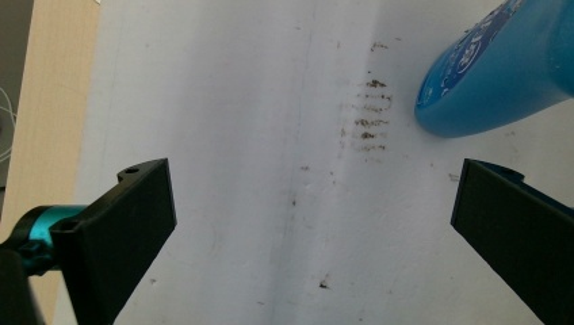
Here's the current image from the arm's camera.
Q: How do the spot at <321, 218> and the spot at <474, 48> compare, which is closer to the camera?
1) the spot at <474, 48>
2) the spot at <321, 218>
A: 1)
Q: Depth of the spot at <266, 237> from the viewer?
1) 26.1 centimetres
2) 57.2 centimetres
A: 1)
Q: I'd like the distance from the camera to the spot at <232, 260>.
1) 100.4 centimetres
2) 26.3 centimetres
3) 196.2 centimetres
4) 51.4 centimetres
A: 2)
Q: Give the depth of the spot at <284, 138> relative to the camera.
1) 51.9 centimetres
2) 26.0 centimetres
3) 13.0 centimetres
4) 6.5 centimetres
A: 2)
